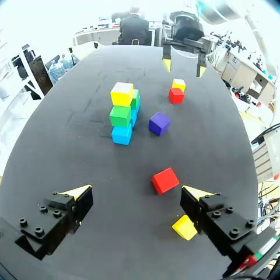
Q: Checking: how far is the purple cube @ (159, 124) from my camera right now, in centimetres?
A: roughly 22.7 cm
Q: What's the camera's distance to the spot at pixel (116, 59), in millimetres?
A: roughly 459 mm
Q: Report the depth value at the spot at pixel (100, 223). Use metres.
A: roughly 0.158 m
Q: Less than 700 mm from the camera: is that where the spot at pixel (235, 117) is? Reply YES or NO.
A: YES
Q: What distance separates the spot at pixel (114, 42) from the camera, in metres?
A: roughly 1.919 m
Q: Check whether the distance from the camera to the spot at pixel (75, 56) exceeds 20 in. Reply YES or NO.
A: YES
